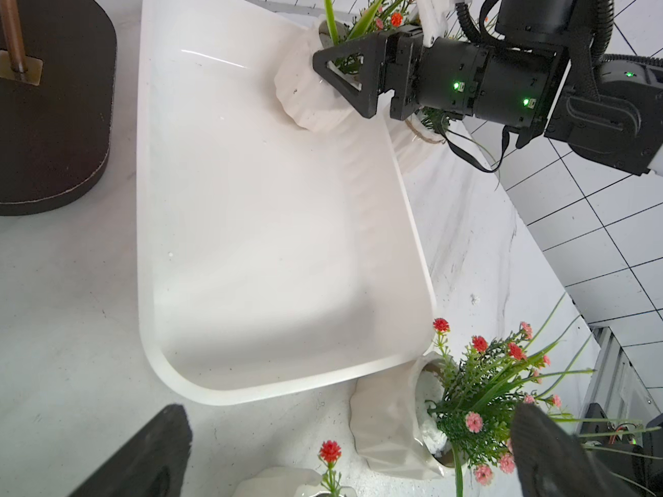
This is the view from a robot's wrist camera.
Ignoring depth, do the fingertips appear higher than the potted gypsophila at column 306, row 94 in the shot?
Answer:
No.
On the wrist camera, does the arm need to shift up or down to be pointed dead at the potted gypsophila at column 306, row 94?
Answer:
It's up.
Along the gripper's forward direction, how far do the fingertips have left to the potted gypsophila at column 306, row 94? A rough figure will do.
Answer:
32 centimeters ahead.
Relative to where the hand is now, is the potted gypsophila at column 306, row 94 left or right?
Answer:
Left.
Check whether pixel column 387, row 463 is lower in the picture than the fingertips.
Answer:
Yes.
